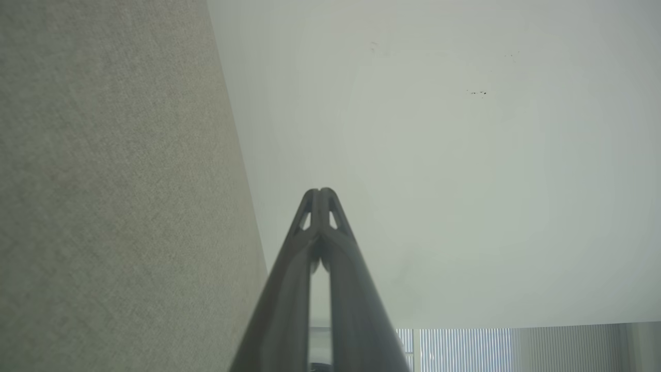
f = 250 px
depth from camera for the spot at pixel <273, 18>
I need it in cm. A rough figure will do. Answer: 49 centimetres
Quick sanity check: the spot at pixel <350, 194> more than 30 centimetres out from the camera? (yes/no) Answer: Yes
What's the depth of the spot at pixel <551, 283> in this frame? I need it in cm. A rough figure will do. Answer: 92 centimetres
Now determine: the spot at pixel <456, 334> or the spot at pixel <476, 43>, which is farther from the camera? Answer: The spot at pixel <456, 334>
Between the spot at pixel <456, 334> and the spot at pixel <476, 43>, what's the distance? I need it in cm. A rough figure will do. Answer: 119 centimetres
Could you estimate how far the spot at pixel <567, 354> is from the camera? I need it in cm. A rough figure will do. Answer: 106 centimetres
